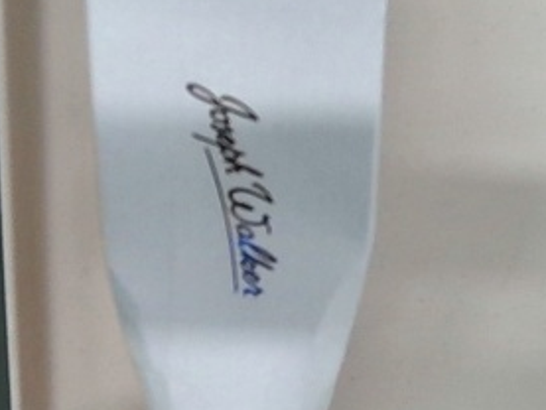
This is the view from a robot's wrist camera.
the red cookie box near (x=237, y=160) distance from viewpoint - 10.8 cm.
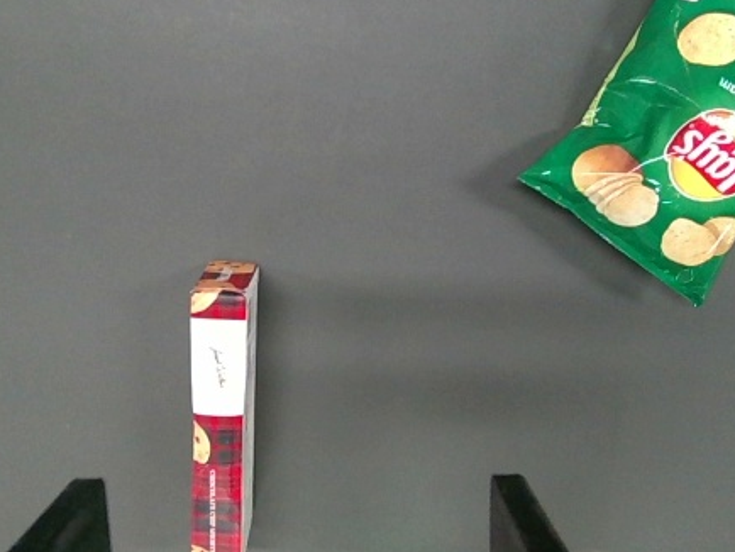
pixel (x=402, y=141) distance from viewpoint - 51.0 cm.
